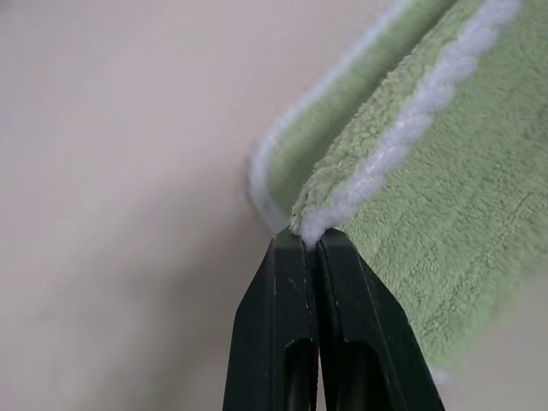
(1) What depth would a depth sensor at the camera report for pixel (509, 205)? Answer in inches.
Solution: approx. 4.6 inches
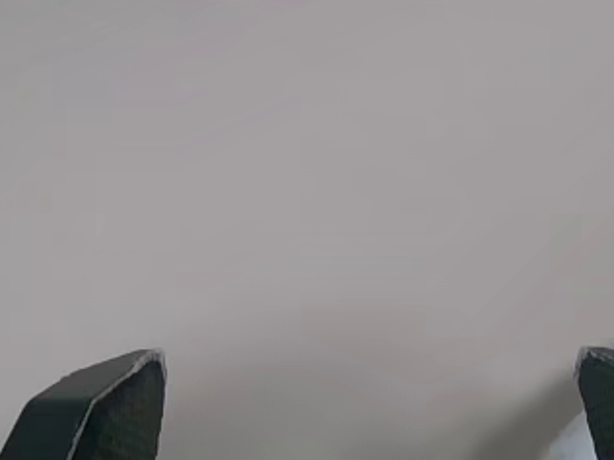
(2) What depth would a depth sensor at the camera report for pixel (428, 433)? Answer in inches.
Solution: approx. 5.9 inches
